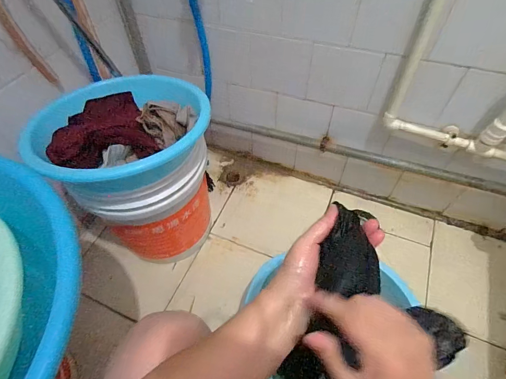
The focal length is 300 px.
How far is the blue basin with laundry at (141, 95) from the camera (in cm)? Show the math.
Edge pixels: (22, 160), (211, 107)
Actual size: about 37.7 cm
Size in pixels = sqrt((211 - 22)^2 + (160 - 107)^2) = 196 px
Distance from the camera = focal length * actual size / size in pixels = 300 * 37.7 / 196 = 57.7 cm
